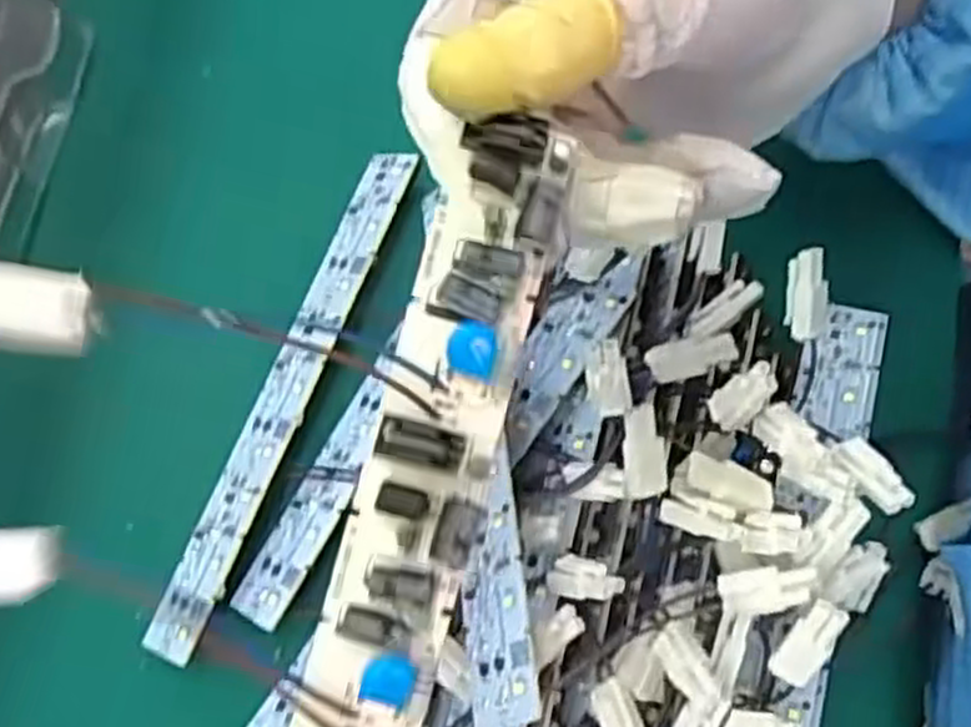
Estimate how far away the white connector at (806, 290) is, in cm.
27.9
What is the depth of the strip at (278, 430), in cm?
33.3
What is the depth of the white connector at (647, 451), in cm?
26.8
